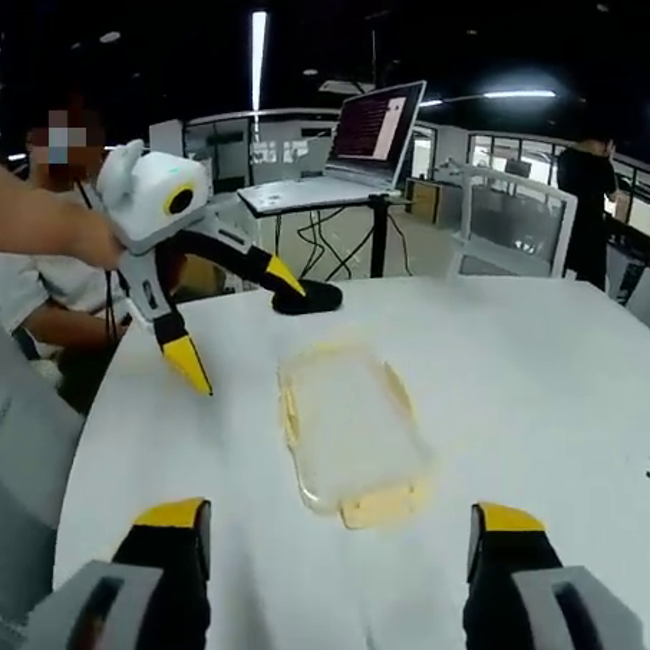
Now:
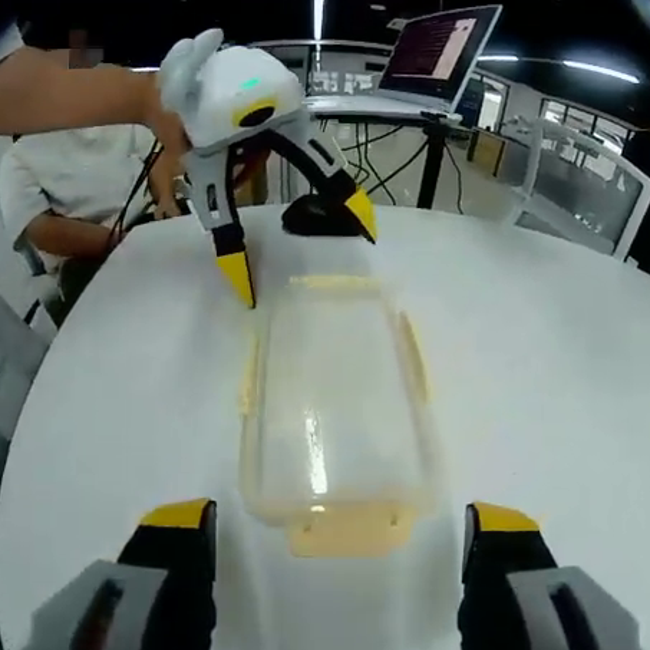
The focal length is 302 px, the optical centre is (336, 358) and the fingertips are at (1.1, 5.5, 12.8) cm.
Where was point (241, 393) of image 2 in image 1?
[285, 432]
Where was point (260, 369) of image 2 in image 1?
[294, 413]
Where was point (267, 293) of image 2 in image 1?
[270, 366]
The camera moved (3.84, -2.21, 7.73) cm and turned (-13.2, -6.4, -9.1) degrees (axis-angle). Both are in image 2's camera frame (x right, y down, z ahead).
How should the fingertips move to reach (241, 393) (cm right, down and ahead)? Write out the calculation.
Match in image 1: (285, 432)
Lens distortion: small
With the camera's turn undone = (285, 432) rotated by (13.2, 6.4, 9.1) degrees = (315, 355)
Parallax in x = 315 - 241 = 74 px
Pixels from centre = 315 - 336 = -21 px
Depth = (focal length × move right - pixels from centre × move ahead) / parallax = (302 × 3.84 - (-21) × 7.73) / 74 = (1159.68 - (-162.33)) / 74 = 1322.01 / 74 = 17.9 cm
Right of the camera ≈ -5.8 cm
Down from the camera ≈ 2.2 cm
Offset = (right, down, depth) - fingertips = (-5.8, 2.2, 17.9) - (1.1, 5.5, 12.8) = (-6.9, -3.3, 5.1) cm
If I closed now, would that point be between the fingertips? no
